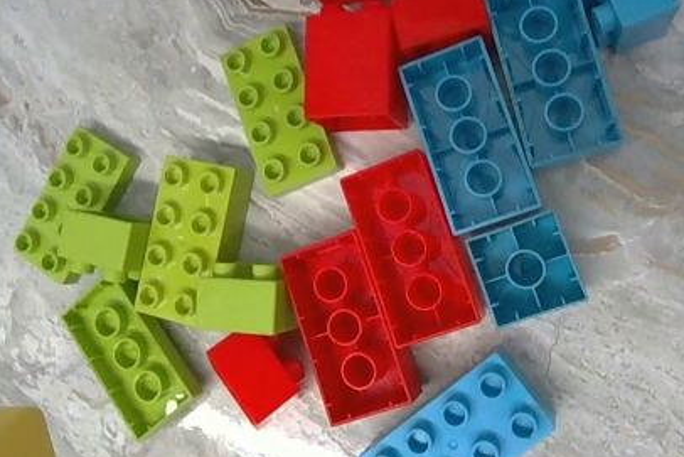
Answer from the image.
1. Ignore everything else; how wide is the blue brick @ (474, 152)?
Roughly 3.1cm.
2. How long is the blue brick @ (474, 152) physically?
6.4cm.
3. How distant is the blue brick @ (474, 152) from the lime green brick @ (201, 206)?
Straight line: 10.8cm.
